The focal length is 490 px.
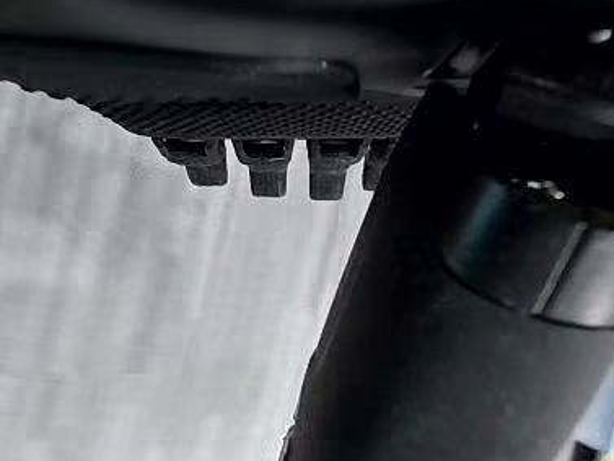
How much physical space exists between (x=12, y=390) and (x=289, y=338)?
17.58 inches

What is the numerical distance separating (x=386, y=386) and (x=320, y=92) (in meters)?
0.039

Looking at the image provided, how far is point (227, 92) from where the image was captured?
63mm

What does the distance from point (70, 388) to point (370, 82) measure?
2.307ft

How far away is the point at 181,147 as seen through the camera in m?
0.138

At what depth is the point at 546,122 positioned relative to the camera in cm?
5.7

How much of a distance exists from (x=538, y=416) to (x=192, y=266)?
696mm

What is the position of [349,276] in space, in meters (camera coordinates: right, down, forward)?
(0.006, 0.007, 0.072)

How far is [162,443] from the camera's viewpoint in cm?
76.6

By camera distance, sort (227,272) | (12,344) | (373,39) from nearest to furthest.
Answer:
(373,39)
(12,344)
(227,272)

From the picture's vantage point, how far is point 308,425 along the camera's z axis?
0.076 meters

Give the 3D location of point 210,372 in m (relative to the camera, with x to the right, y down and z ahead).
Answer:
(-0.155, 0.230, 0.797)

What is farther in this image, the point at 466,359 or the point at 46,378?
the point at 46,378

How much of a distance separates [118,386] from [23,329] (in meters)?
0.158

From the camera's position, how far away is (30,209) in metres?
0.570

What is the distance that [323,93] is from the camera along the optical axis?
0.062 m

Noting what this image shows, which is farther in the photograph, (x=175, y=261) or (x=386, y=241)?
(x=175, y=261)

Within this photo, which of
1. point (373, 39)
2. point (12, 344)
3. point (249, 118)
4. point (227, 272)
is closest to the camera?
point (373, 39)

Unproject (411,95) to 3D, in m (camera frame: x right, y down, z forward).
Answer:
(0.014, -0.018, 0.066)

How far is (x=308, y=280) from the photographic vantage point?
90.9cm

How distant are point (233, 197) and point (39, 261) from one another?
0.276 m

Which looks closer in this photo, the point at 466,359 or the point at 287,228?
the point at 466,359

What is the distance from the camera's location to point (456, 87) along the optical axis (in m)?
0.060
